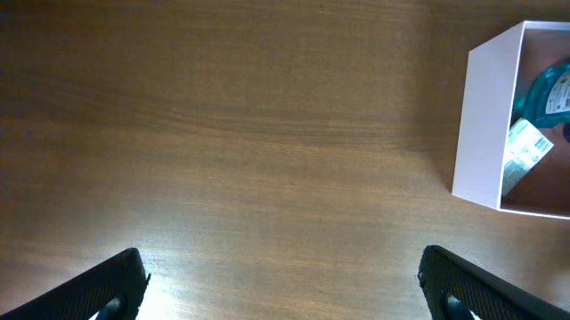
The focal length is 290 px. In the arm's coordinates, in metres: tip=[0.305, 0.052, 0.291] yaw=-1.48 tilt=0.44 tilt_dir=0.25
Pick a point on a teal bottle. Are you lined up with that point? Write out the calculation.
Teal bottle: pixel (543, 107)
Going straight down, the gripper lands at: (302, 180)
Offset right in the image ≈ 0.284 m
Offset up in the image ≈ 0.094 m
Image right, in the arm's axes = (cos(yaw), sin(yaw)) = (cos(-1.48), sin(-1.48)) = (0.091, -0.996)
Image up, in the arm's axes = (-sin(yaw), cos(yaw)) = (0.996, 0.091)
Move = offset right × image right + offset up × image up = 0.284 × (0.091, -0.996) + 0.094 × (0.996, 0.091) = (0.119, -0.274) m
New position = tip + move = (0.305, 0.052) + (0.119, -0.274) = (0.424, -0.222) m
Length of the move = √(0.119² + (-0.274)²) = 0.299 m
Lined up (within 0.02 m)? 0.299 ≥ 0.02, so no
